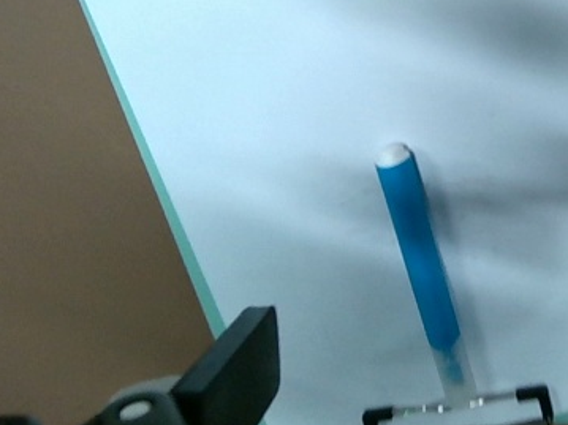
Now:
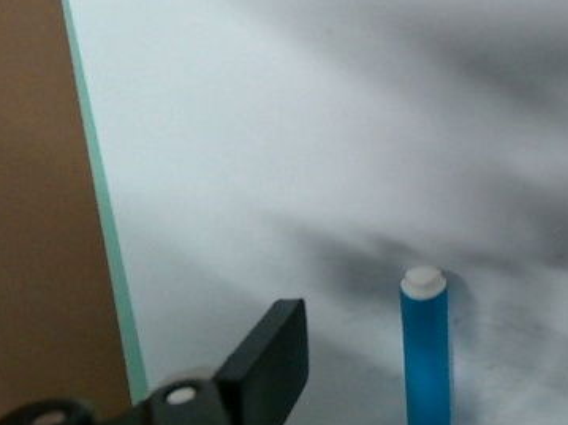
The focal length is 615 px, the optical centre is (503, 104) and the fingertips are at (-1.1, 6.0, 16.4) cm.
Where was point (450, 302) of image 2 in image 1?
[419, 171]
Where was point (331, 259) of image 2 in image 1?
[332, 181]
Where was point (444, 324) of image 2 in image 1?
[419, 192]
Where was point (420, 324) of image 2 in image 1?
[399, 196]
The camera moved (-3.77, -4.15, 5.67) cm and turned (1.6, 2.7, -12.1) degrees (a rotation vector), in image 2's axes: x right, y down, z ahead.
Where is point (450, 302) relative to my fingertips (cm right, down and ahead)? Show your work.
Same point in image 1: (419, 171)
Lens distortion: small
Corrected for the turn = (419, 171) rotated by (-1.6, -2.7, 12.1) degrees = (375, 167)
Shift in y = 167 − 302 = -135 px
Pixels from centre = 167 − 104 = 63 px
Depth = (focal length × move down − pixels from centre × move ahead) ÷ shift = (615 × (-4.15) − 63 × 5.67) ÷ (-135) = (-2552.25 − 357.21) ÷ (-135) = -2909.46 ÷ (-135) = 21.6 cm
Right of the camera = (x − centre x) × depth ÷ focal length = (450 − 503) × 21.6 ÷ 615 = -1.9 cm
Down from the camera = (y − centre y) × depth ÷ focal length = (302 − 104) × 21.6 ÷ 615 = 7.0 cm
Offset = (right, down, depth) − fingertips = (-1.9, 7.0, 21.6) − (-1.1, 6.0, 16.4) = (-0.8, 1.0, 5.2) cm
Between the fingers? no
